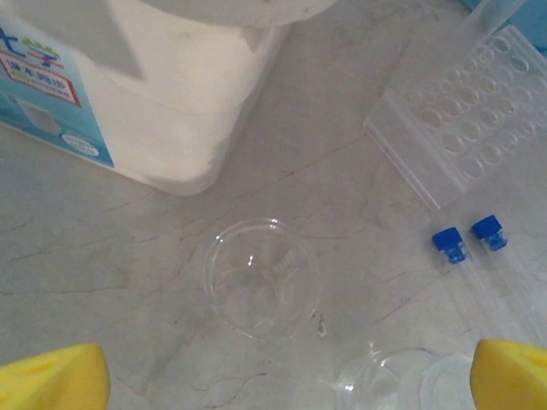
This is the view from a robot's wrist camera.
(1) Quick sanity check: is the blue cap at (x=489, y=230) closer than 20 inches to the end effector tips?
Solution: yes
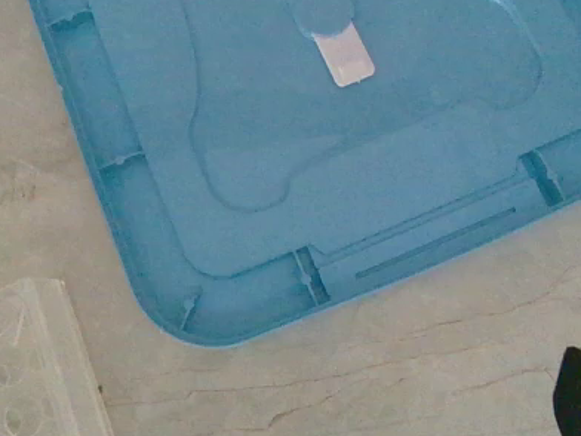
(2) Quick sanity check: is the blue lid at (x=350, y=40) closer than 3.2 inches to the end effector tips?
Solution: no
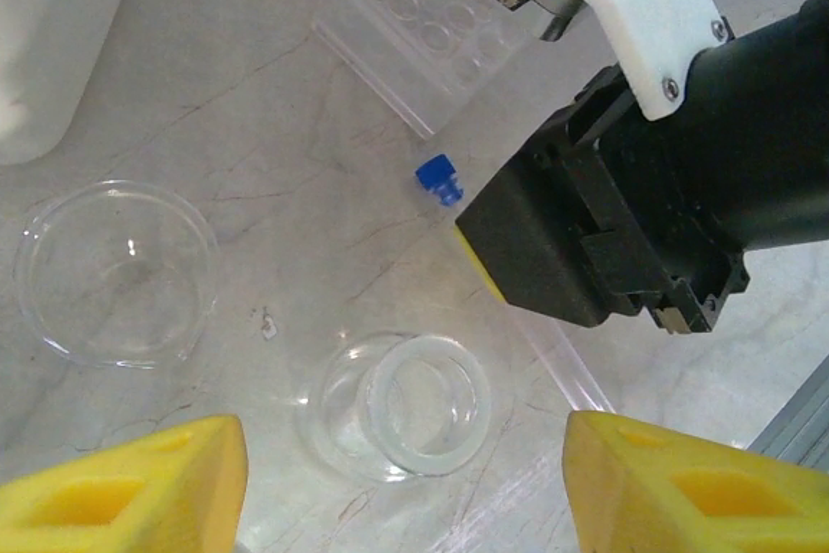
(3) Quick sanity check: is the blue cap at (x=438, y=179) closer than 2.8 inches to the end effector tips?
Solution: no
